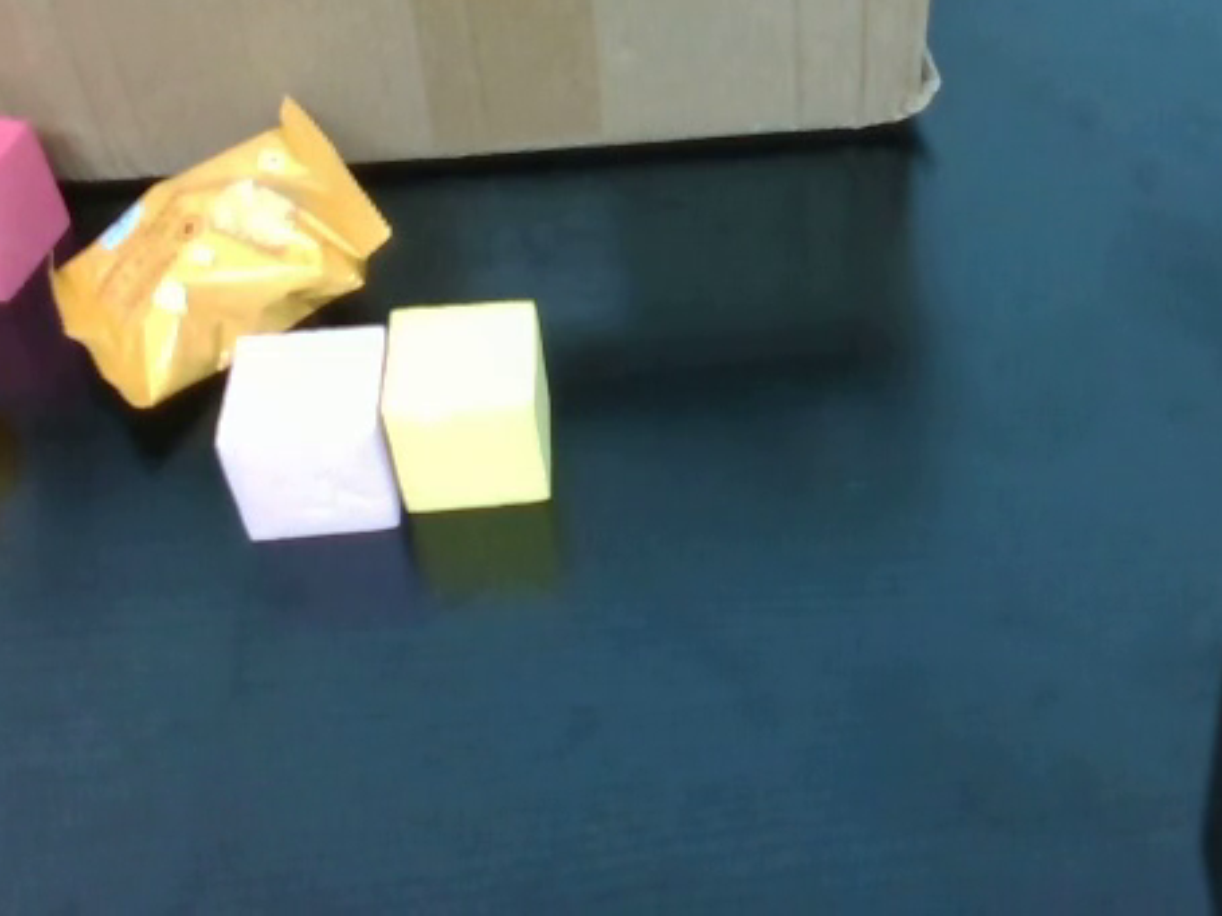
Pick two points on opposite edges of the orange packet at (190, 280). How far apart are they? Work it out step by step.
True size ≈ 8.3 cm
Opposite edges: (86, 349), (351, 175)
Size in the image = √((351 - 86)² + (349 - 175)²) = 317 px
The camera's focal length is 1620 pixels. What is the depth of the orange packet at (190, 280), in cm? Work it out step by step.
Depth = focal length × true size / size in the image = 1620 × 8.3 / 317 = 42.4 cm
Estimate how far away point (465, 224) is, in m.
0.478
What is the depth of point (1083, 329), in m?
0.440
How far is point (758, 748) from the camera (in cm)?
34.7
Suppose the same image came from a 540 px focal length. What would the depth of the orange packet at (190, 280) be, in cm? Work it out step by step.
Depth = focal length × true size / size in the image = 540 × 8.3 / 317 = 14.1 cm
